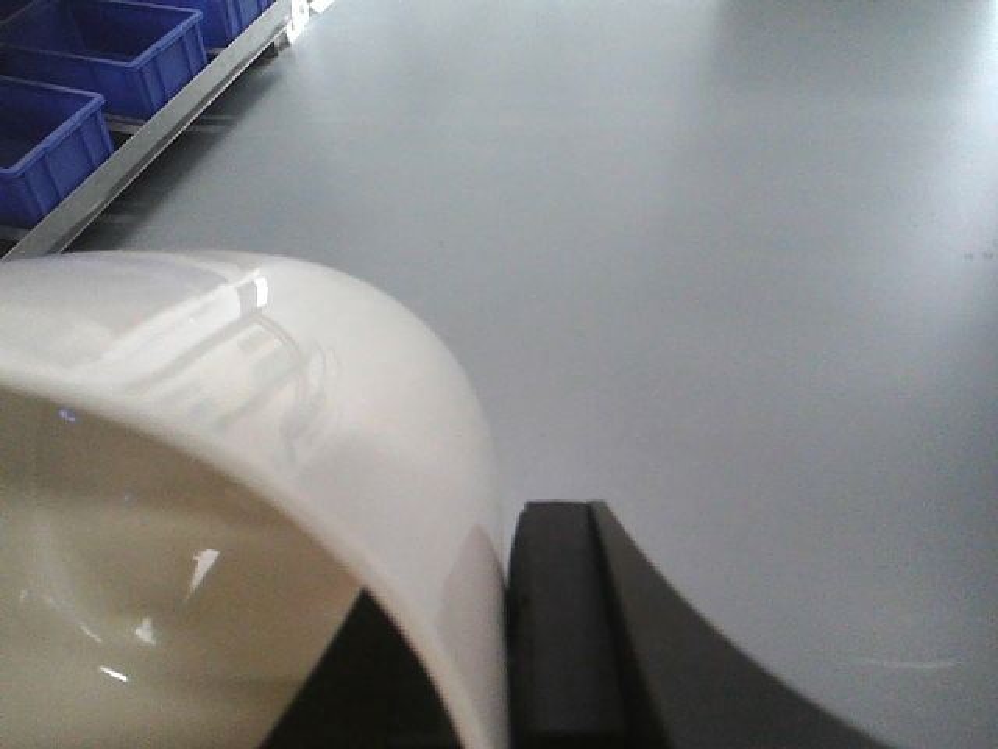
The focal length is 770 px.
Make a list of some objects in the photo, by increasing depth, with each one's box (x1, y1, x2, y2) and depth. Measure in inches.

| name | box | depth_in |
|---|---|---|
| blue plastic bin | [0, 76, 112, 228] | 70.3 |
| blue plastic bin | [0, 0, 207, 120] | 90.7 |

